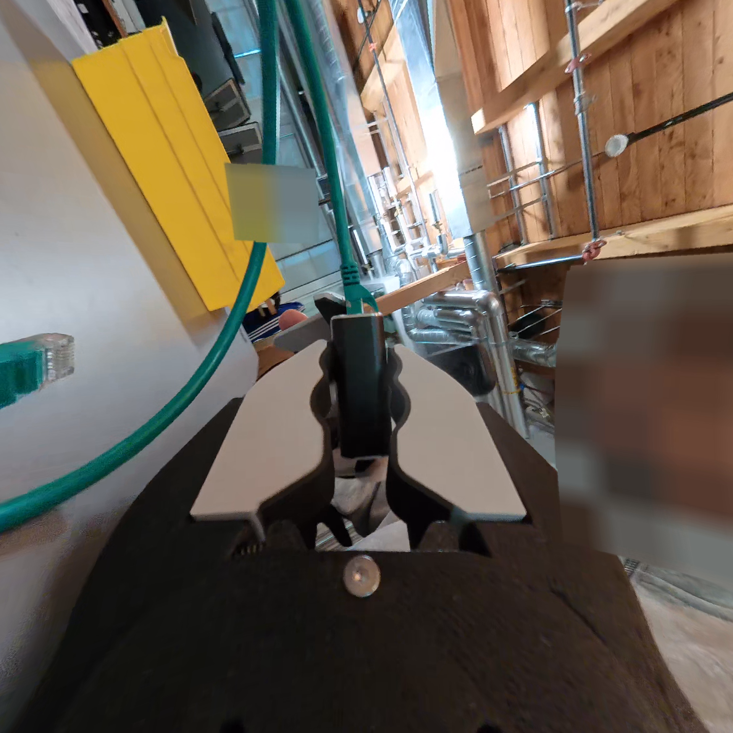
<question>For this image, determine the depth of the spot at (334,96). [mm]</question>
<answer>4293 millimeters</answer>
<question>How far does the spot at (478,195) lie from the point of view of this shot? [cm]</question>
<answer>261.1 centimeters</answer>
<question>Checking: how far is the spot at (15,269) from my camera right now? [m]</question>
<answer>0.109 meters</answer>
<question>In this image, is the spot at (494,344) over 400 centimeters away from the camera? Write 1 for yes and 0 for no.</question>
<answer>0</answer>
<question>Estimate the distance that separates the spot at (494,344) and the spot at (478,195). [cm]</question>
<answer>128.4 centimeters</answer>
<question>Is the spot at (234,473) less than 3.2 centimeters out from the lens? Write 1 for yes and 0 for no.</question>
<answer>0</answer>
